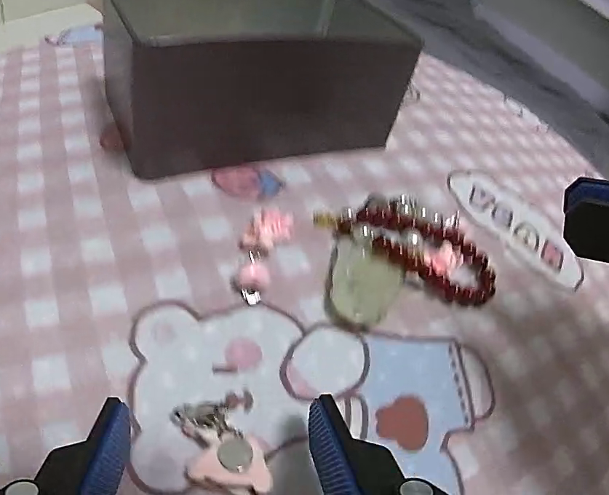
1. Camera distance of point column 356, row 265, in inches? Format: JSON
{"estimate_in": 6.8}
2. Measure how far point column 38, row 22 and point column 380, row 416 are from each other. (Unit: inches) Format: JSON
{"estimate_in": 52.2}
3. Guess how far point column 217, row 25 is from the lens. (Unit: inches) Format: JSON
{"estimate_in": 9.4}
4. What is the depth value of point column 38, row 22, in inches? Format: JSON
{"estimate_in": 38.9}
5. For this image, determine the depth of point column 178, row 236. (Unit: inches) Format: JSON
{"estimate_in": 6.7}
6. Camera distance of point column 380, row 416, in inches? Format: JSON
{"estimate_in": 5.5}
